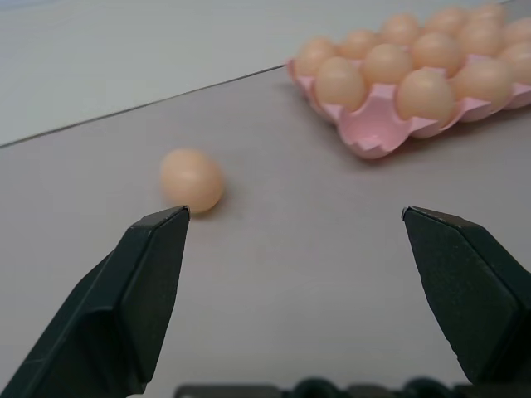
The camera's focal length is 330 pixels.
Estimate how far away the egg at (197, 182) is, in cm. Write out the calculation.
Actual span ≈ 4.0 cm
Endpoints: (160, 182), (225, 182)
Span in pixels = 225 - 160 = 65 px
Depth = focal length * actual span / span in pixels = 330 * 4.0 / 65 = 20.3 cm
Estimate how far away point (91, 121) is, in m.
0.29
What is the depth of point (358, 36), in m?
0.27
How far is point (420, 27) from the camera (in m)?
0.29
